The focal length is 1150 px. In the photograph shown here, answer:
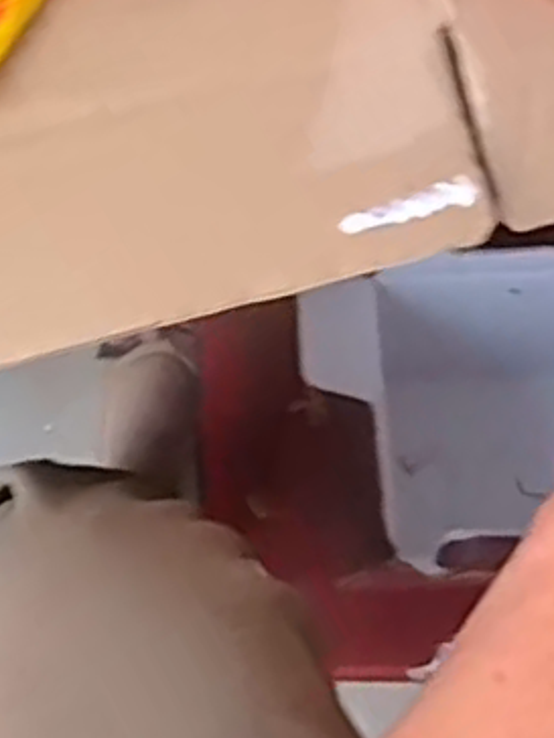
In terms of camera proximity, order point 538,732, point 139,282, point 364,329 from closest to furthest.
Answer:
point 538,732, point 139,282, point 364,329

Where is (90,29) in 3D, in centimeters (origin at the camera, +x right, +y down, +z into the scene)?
(-5.8, -10.6, 35.0)

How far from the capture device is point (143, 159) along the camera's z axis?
34.5 cm

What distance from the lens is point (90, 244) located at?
0.341 meters

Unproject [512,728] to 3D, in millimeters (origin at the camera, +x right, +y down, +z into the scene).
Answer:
(55, 84, 285)

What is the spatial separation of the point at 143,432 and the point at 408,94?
0.388m

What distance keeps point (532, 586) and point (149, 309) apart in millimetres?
132

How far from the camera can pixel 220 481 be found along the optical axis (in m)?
0.673

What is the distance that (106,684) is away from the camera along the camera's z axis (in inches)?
11.44

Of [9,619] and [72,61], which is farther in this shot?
[72,61]

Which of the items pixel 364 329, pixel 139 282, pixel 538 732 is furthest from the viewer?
pixel 364 329

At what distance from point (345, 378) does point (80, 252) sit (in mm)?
157

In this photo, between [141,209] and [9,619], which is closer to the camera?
[9,619]

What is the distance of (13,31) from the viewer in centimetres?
34.3

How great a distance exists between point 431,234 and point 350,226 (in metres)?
0.026

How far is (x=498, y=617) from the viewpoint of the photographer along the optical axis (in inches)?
11.99

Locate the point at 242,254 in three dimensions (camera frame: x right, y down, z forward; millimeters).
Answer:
(-11, -35, 351)

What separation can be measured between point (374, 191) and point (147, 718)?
0.170 meters

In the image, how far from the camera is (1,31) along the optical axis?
1.120 feet

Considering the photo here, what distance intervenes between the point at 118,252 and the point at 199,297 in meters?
0.028

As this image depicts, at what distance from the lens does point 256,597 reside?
0.322 m

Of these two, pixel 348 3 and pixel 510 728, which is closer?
pixel 510 728

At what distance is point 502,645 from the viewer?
29.7 centimetres
